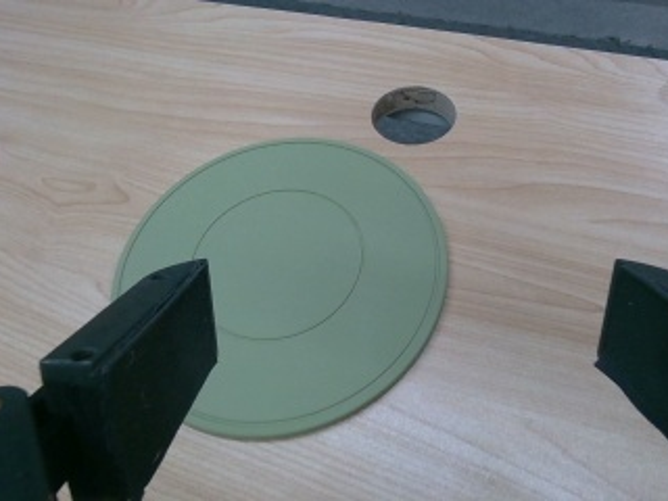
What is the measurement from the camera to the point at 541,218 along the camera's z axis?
21.7 centimetres

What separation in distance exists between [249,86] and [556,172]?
19.6cm

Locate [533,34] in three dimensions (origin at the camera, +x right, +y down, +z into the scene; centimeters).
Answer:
(55.0, -59.6, 120.4)

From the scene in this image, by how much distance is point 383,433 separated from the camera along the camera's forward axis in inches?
6.95

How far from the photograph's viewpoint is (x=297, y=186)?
0.247 meters

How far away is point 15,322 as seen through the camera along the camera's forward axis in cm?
22.8

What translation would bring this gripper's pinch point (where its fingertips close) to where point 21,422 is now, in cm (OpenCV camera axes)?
(-5.6, 1.5, -5.3)

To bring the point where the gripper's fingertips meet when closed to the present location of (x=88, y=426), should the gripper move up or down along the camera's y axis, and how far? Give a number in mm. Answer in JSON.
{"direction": "down", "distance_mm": 17}

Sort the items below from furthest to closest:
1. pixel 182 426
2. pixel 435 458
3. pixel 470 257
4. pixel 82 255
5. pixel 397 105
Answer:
pixel 397 105 > pixel 82 255 > pixel 470 257 > pixel 182 426 > pixel 435 458

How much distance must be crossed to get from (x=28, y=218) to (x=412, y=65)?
244 mm

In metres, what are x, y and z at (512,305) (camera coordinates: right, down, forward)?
(0.079, 0.025, 0.195)

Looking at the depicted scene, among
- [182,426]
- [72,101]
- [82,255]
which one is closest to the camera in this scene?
[182,426]

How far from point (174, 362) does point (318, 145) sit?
0.198 metres

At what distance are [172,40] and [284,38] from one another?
0.085 m

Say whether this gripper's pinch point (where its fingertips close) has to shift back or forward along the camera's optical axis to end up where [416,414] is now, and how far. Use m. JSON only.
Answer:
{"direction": "forward", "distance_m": 0.067}

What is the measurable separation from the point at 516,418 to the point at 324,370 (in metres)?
0.079

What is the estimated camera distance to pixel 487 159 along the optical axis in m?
0.240

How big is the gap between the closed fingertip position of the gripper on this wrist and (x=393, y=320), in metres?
0.091

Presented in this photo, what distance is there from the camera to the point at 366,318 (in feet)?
0.662

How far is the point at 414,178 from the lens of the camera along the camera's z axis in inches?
9.49

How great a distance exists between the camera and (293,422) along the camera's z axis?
0.183 metres

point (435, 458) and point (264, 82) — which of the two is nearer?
point (435, 458)

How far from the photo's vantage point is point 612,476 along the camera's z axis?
15.6 cm

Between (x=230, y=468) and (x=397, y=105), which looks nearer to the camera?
(x=230, y=468)

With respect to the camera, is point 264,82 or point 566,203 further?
point 264,82

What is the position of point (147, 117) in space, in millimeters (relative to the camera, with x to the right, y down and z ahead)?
(-117, -84, 296)

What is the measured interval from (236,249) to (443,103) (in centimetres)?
15.4
